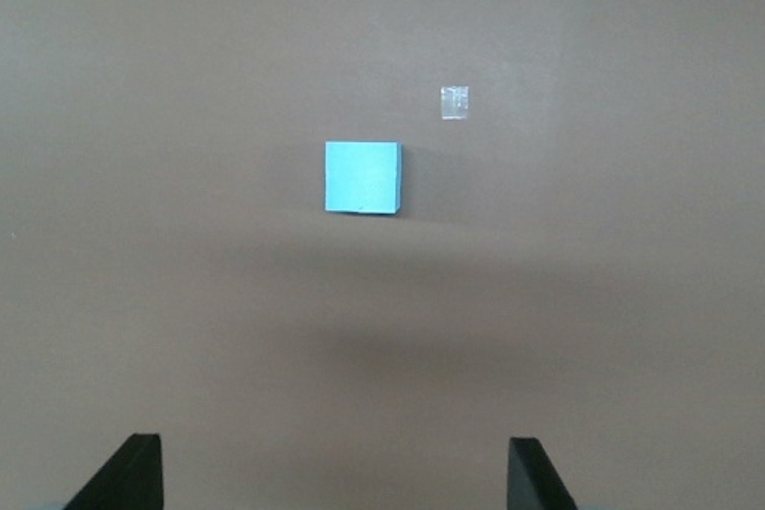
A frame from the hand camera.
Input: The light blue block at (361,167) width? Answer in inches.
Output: About 2.7in, judging by the image.
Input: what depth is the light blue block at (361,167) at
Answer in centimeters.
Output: That's 53.7cm.
